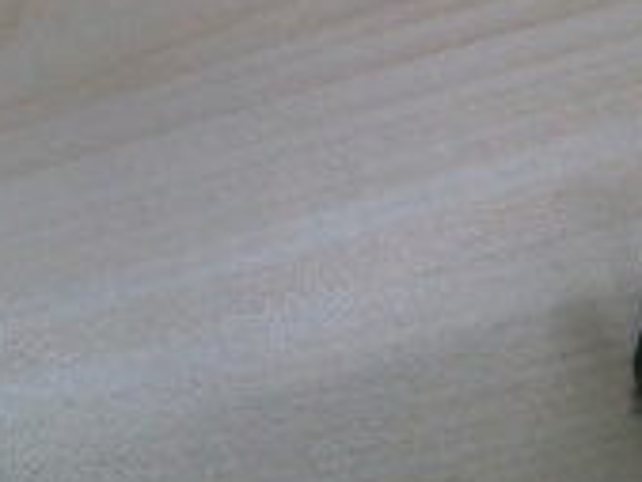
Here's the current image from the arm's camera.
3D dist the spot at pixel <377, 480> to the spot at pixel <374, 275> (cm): 2.4
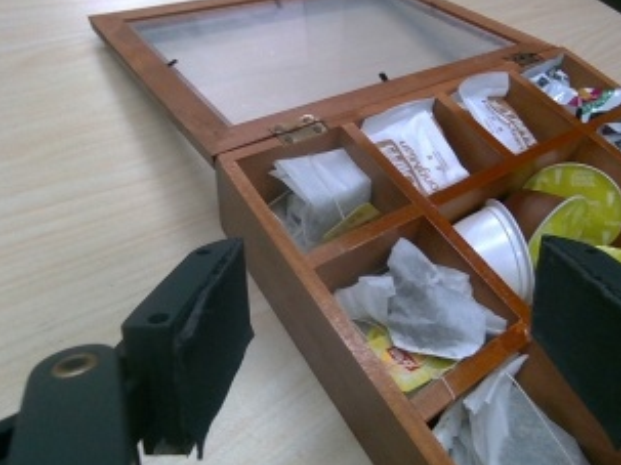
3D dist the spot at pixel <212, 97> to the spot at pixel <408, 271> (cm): 17.4
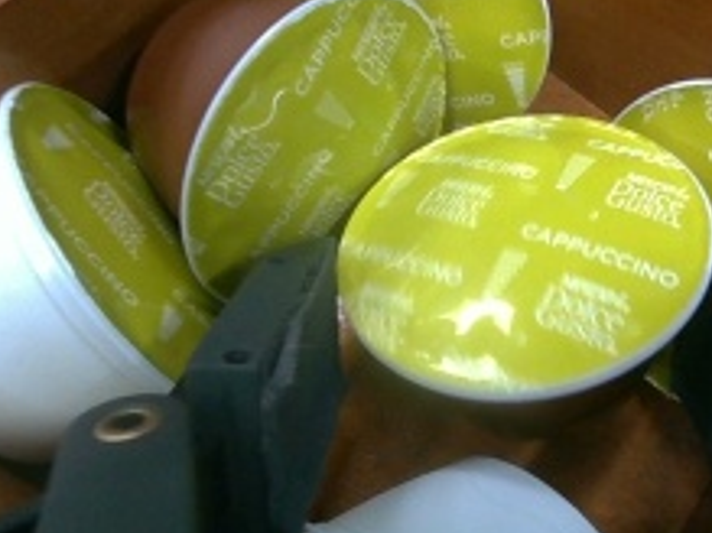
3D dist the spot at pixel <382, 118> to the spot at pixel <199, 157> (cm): 3.0
